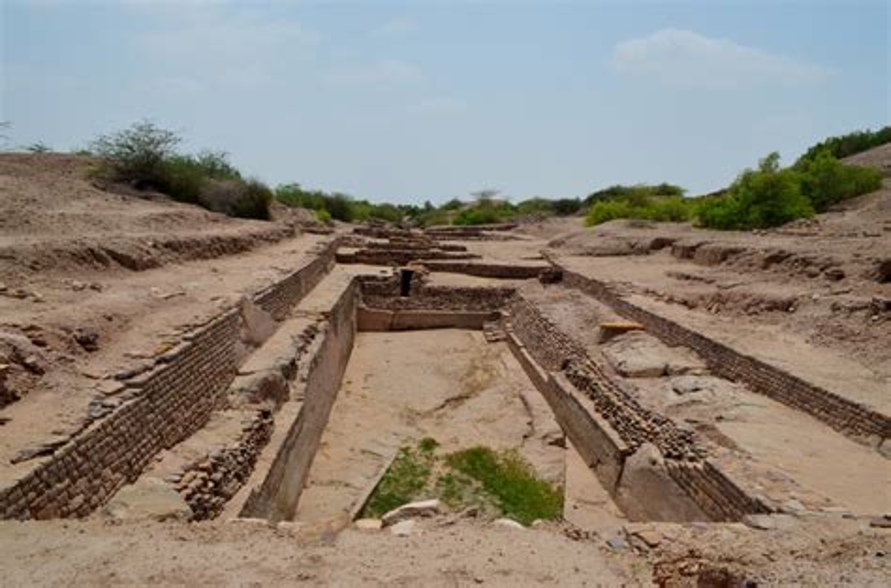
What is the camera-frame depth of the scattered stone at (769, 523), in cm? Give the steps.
Edge pixels: (742, 522), (795, 520)
Actual size across the line of sight ≈ 34.7 cm
Size in the image = √((795 - 742)² + (522 - 520)²) = 53 px
Focal length ≈ 660 px
Distance from the camera = focal length × actual size / size in the image = 660 × 34.7 / 53 = 432.1 cm
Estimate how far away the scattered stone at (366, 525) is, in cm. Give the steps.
Edge pixels: (354, 524), (382, 525)
Actual size across the line of sight ≈ 18.2 cm
Size in the image = √((382 - 354)² + (525 - 524)²) = 28 px
Distance from the camera = focal length × actual size / size in the image = 660 × 18.2 / 28 = 429.0 cm
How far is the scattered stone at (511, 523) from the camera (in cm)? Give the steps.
Edge pixels: (493, 520), (526, 527)
Actual size across the line of sight ≈ 20.8 cm
Size in the image = √((526 - 493)² + (527 - 520)²) = 34 px
Distance from the camera = focal length × actual size / size in the image = 660 × 20.8 / 34 = 403.8 cm
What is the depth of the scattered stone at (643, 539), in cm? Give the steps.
Edge pixels: (627, 532), (662, 542)
Actual size across the line of sight ≈ 22.3 cm
Size in the image = √((662 - 627)² + (542 - 532)²) = 36 px
Distance from the camera = focal length × actual size / size in the image = 660 × 22.3 / 36 = 408.8 cm
